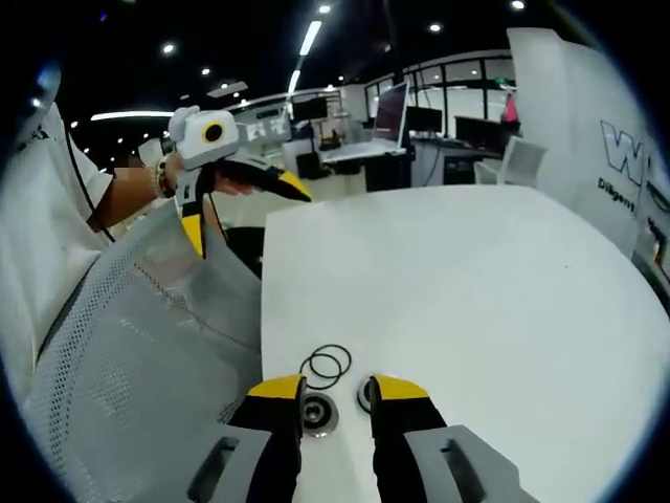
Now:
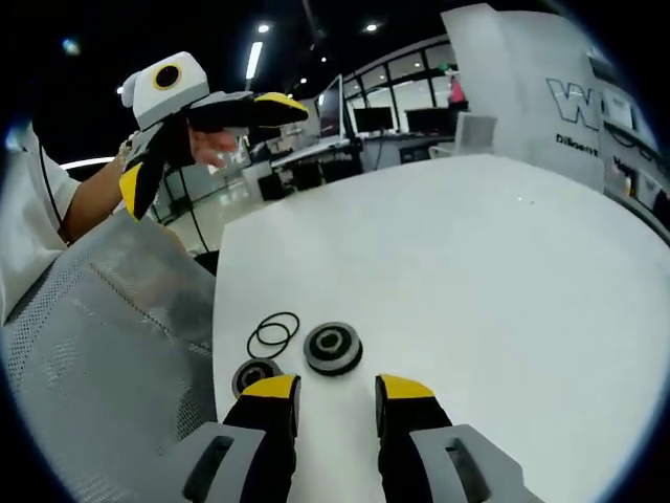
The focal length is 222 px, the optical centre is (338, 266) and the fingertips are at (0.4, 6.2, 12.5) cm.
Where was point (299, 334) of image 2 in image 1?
[352, 373]
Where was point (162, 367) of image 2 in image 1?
[209, 374]
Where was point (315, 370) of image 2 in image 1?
[364, 409]
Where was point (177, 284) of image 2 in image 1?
[222, 285]
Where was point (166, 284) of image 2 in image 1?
[212, 284]
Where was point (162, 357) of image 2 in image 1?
[209, 361]
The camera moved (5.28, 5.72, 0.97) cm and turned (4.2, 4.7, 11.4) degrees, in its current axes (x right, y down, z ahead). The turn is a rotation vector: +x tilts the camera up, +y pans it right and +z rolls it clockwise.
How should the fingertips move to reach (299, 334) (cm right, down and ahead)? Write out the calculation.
Match in image 1: (352, 373)
Lens distortion: small
Corrected for the turn = (352, 373) rotated by (-4.2, -4.7, -11.4) degrees = (357, 390)
Disparity in x = 357 - 299 = 58 px
Pixels from centre = 357 - 338 = 19 px
Depth = (focal length * move right - pixels from centre * move ahead) / disparity = (222 * 5.28 - 19 * 0.97) / 58 = (1172.16 - 18.43) / 58 = 1153.73 / 58 = 19.9 cm
Right of the camera ~ -3.6 cm
Down from the camera ~ 6.4 cm
Offset = (right, down, depth) - fingertips = (-3.6, 6.4, 19.9) - (0.4, 6.2, 12.5) = (-4.0, 0.2, 7.4) cm
Would closing now pinch that exact spot? no
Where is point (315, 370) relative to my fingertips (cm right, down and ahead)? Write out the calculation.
Match in image 1: (364, 409)
Lens distortion: too large to triangulate
Estimated depth ~ 14.9 cm
Right of the camera ~ -1.6 cm
Down from the camera ~ 7.6 cm
Offset = (right, down, depth) - fingertips = (-1.6, 7.6, 14.9) - (0.4, 6.2, 12.5) = (-2.0, 1.4, 2.4) cm
Would closing now pinch that exact spot? no
